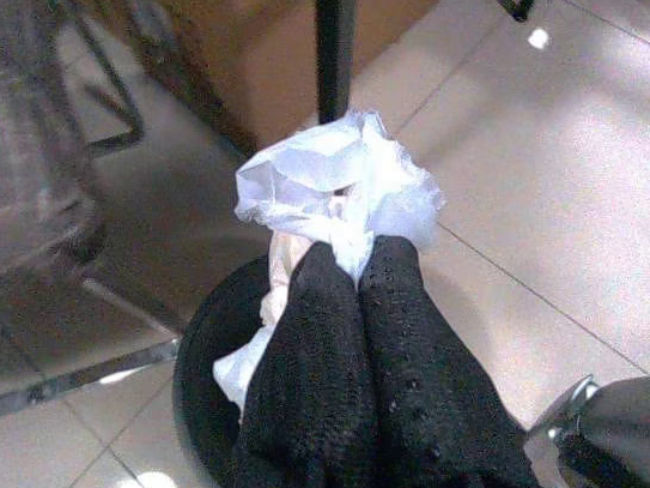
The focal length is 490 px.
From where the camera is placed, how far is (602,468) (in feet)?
1.01

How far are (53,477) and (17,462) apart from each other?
0.167 feet

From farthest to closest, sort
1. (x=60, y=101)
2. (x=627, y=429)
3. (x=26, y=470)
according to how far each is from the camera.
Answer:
(x=26, y=470)
(x=60, y=101)
(x=627, y=429)

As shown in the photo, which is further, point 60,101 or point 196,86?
point 196,86

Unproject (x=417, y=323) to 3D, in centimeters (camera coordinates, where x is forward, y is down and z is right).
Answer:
(6.8, 1.1, 1.3)

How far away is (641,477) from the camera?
0.29 meters

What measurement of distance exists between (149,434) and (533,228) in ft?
2.07

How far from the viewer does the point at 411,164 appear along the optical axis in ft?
0.36

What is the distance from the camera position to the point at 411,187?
0.335 ft

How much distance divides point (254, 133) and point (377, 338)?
67.1 cm

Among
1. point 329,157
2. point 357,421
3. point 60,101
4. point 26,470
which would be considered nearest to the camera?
point 357,421

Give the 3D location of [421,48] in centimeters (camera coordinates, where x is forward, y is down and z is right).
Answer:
(85.9, -34.8, 17.2)

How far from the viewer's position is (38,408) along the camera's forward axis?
63.4 cm

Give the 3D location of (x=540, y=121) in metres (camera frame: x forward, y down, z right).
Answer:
(0.830, -0.208, 0.366)

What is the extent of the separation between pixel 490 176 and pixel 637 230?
23.9 cm

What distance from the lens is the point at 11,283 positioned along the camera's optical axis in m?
0.30

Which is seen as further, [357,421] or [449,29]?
[449,29]

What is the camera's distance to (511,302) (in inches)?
28.30

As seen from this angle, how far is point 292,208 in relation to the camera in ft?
0.30

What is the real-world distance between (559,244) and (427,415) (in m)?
0.78

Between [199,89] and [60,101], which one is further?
[199,89]

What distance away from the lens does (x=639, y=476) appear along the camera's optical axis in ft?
0.95

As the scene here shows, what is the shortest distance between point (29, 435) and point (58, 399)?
0.05 m
